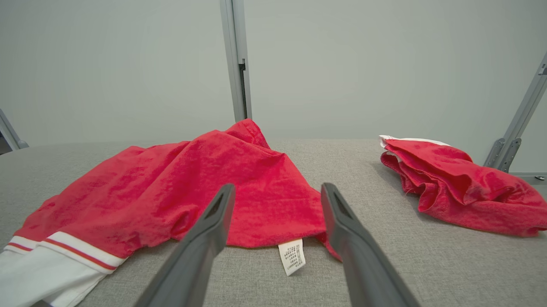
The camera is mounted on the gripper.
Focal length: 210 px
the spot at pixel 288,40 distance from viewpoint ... 0.701 m
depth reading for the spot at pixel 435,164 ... 0.249 m
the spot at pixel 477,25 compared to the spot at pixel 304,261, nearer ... The spot at pixel 304,261
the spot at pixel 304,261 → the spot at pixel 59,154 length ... 0.535 m
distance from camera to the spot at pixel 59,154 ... 0.424 m
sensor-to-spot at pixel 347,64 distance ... 0.724 m
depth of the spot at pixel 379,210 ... 0.256 m
